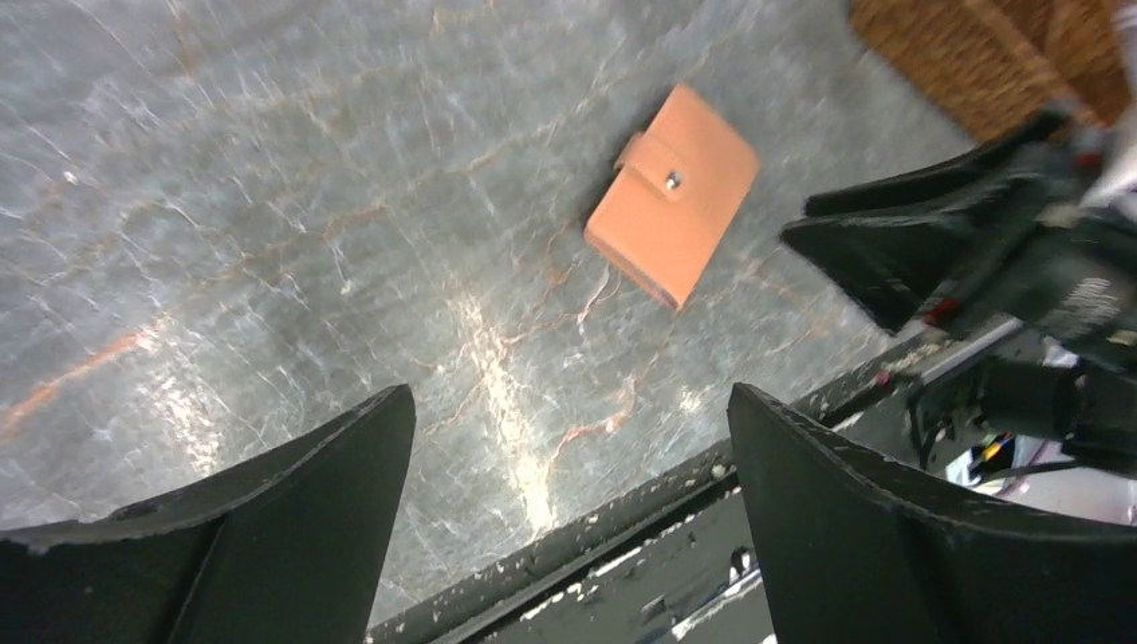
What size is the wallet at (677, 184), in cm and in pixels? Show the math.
Actual size ≈ 10.8 cm
Edges: (626, 274), (717, 114)
Size in pixels = √((717 − 626)² + (274 − 114)²) = 184 px
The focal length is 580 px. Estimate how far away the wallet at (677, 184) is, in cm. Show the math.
Depth = focal length × actual size / size in pixels = 580 × 10.8 / 184 = 34.0 cm
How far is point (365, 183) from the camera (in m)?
0.267
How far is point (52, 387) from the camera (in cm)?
22.0
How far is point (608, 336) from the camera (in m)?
0.331
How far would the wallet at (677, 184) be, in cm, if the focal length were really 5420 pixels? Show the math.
Depth = focal length × actual size / size in pixels = 5420 × 10.8 / 184 = 318.1 cm
